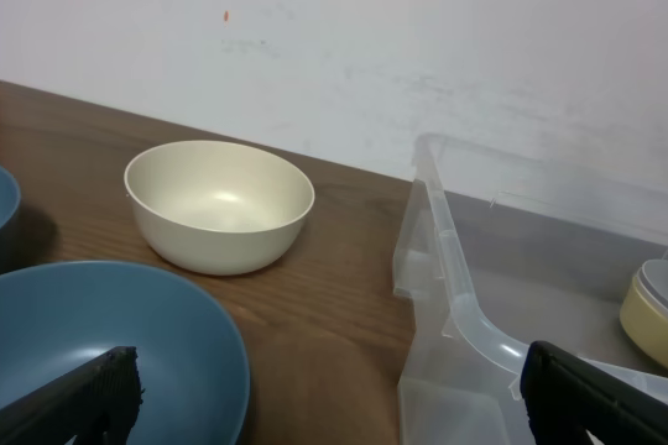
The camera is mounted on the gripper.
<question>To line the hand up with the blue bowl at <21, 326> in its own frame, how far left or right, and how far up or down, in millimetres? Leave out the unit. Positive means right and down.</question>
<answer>-178, 86</answer>
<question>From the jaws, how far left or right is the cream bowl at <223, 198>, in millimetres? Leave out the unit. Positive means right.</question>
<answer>-112</answer>
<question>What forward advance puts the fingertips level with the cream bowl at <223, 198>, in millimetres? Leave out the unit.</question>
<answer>342</answer>
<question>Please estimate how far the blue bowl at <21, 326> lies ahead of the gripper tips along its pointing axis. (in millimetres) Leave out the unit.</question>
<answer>113</answer>
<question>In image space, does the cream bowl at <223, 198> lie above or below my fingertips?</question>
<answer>above</answer>
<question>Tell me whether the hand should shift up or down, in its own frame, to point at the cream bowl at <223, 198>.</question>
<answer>down</answer>
